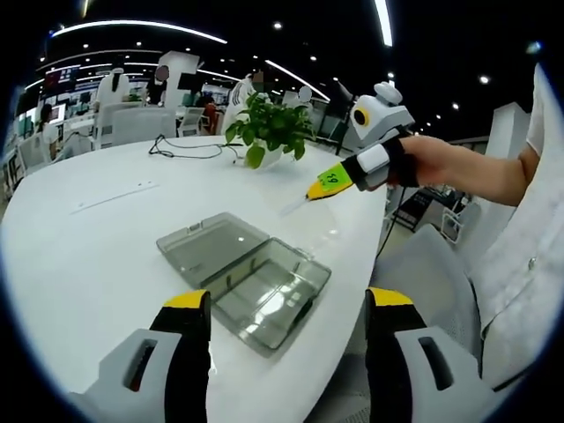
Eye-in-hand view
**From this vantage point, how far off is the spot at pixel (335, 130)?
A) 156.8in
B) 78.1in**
B

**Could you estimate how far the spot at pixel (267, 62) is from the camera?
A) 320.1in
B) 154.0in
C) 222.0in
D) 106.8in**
B

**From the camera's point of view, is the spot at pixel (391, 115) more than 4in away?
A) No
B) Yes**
B

